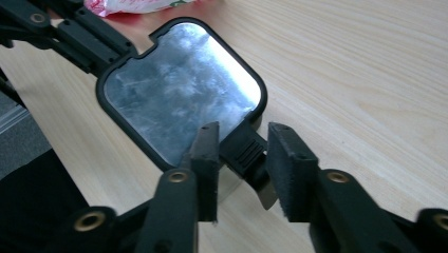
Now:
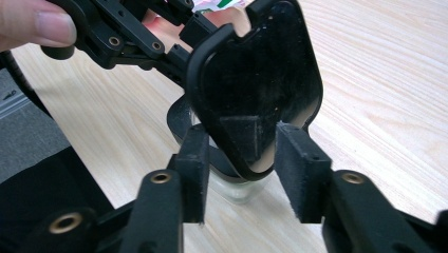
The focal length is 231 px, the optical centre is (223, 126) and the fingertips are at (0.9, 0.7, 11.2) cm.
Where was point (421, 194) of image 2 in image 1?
[414, 187]
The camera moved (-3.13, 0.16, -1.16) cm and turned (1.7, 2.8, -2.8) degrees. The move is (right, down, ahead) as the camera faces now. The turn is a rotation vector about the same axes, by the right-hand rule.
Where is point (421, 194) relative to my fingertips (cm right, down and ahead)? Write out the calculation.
In image 1: (414, 187)
Lens distortion: small
Without the rotation = (414, 187) rotated by (-1.7, -2.8, 2.8) degrees = (394, 201)
Disparity in x = 394 - 421 = -27 px
Pixels from centre = 394 - 223 = 171 px
Depth = (focal length × move right - pixels from centre × move ahead) / disparity = (231 × (-3.13) - 171 × (-1.16)) / (-27) = (-723.03 - (-198.36)) / (-27) = -524.67 / (-27) = 19.4 cm
Right of the camera ≈ 16.8 cm
Down from the camera ≈ 5.8 cm
From the fingertips = (right, down, depth) - fingertips = (16.8, 5.8, 19.4) - (0.9, 0.7, 11.2) = (15.9, 5.1, 8.2) cm
Between the fingers? no
